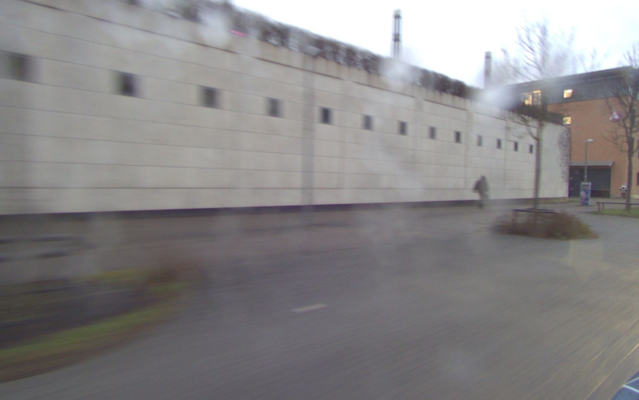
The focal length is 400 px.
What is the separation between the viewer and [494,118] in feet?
79.0

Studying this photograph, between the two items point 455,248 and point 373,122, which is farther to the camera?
point 373,122

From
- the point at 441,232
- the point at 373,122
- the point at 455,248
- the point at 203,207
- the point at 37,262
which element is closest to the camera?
the point at 37,262

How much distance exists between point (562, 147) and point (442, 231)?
1021 inches

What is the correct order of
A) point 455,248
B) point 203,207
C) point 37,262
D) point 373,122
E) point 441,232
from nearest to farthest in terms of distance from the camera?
point 37,262 → point 455,248 → point 441,232 → point 203,207 → point 373,122

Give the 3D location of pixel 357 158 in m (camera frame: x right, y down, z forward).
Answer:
(1.58, -1.67, 16.70)

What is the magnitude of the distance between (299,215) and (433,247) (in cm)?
537

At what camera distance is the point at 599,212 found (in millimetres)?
19904

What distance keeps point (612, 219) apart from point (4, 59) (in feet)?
64.4

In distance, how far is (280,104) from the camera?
14.0 metres

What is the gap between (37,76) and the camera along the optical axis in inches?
369

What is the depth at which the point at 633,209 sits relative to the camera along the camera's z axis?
2025 cm

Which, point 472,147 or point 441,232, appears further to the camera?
point 472,147

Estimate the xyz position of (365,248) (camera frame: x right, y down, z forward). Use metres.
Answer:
(0.89, 0.90, 7.90)

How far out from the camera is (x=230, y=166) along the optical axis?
42.3ft

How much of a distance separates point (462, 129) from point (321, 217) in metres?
12.7

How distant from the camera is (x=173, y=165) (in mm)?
11655

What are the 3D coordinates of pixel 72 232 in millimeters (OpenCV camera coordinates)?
(-4964, 630, 8051)

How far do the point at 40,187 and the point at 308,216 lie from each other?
7200 mm

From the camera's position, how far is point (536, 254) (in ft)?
26.7

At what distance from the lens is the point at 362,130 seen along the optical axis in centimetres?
1677

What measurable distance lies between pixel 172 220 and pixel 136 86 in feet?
12.1

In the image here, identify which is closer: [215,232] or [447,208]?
[215,232]
